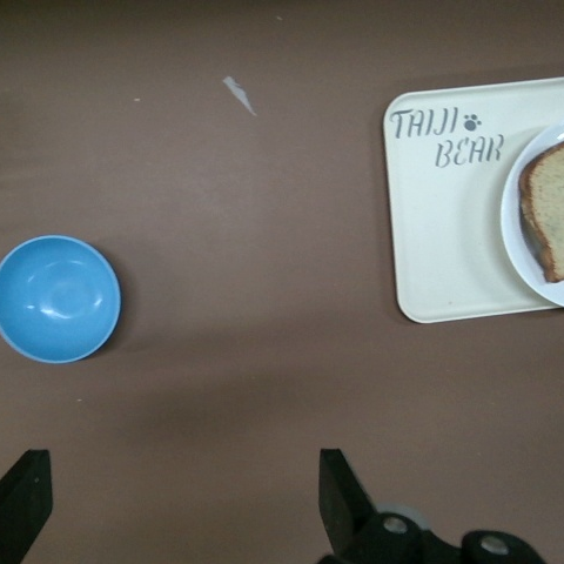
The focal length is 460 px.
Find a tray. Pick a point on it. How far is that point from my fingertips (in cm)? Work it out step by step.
Where the fingertips would meet: pixel (186, 459), depth ~ 16.4 cm
Tray: pixel (455, 141), depth ~ 52.3 cm
Forward = object depth - fingertip depth = 52.3 - 16.4 = 35.9 cm
Right of the fingertips ~ 28.9 cm
Down from the fingertips ~ -23.1 cm
Distance = sqrt(forward**2 + right**2 + down**2) = sqrt(35.9**2 + 28.9**2 + (-23.1)**2) = 51.6 cm
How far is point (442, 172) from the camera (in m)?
0.525
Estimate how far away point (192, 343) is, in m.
0.529
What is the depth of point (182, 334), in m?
0.528
